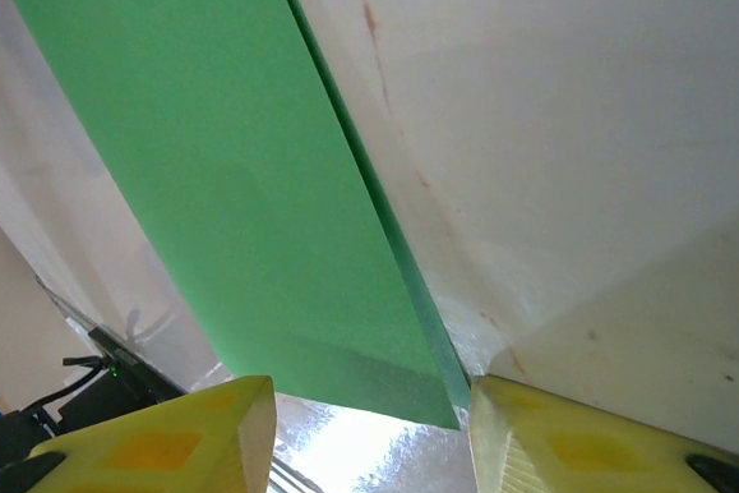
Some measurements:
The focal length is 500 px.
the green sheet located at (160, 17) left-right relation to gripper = Left.
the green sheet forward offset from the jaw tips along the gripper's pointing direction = 3.0cm.
